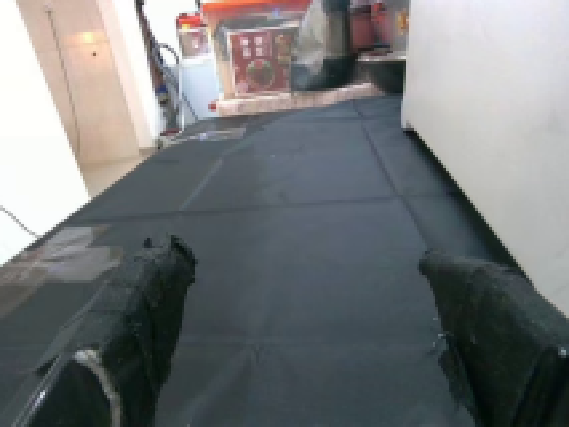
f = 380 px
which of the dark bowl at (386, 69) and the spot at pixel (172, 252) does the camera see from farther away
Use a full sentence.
Of the dark bowl at (386, 69) and the spot at pixel (172, 252), the one with the larger depth is the dark bowl at (386, 69).
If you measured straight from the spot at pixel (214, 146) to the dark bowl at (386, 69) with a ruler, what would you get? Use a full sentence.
The real-world distance between the spot at pixel (214, 146) and the dark bowl at (386, 69) is approximately 15 inches.
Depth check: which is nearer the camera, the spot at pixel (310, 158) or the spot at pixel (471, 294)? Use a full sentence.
Of the spot at pixel (310, 158) and the spot at pixel (471, 294), the lower depth value goes to the spot at pixel (471, 294).
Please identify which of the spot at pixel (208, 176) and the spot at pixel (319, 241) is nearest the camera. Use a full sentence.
Of the spot at pixel (208, 176) and the spot at pixel (319, 241), nearest the camera position is the spot at pixel (319, 241).
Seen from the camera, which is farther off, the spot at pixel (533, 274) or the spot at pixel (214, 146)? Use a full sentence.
Comparing how far the spot at pixel (533, 274) and the spot at pixel (214, 146) are from the camera, the farther is the spot at pixel (214, 146).
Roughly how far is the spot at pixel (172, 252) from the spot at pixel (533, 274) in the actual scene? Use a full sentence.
The real-world distance between the spot at pixel (172, 252) and the spot at pixel (533, 274) is approximately 8 inches.
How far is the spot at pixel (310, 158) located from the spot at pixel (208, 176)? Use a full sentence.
The vector from the spot at pixel (310, 158) to the spot at pixel (208, 176) has a length of 5 inches.
